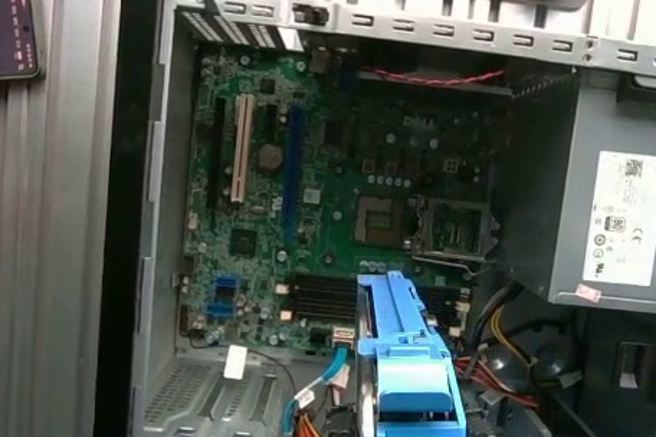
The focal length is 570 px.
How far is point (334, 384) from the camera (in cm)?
48.1
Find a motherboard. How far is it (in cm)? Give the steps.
Pixel: (331, 174)
Opposite edges: (189, 192), (491, 217)
Apparent size = sqrt((491 - 189)**2 + (217 - 192)**2) = 303 px
Real size ~ 24.5 cm
Depth = focal length * real size / apparent size = 570 * 24.5 / 303 = 46.1 cm
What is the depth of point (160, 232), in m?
0.406
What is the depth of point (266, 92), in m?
0.456
